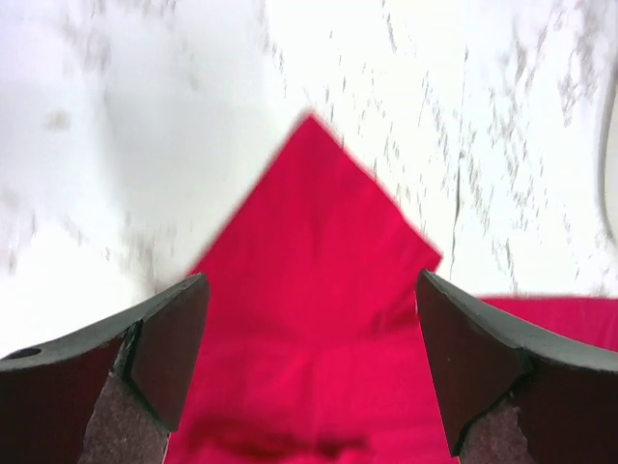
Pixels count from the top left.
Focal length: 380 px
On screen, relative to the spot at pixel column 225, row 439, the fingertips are higher.
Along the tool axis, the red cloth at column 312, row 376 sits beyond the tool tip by 0.02 metres.
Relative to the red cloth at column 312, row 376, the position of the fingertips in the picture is higher.
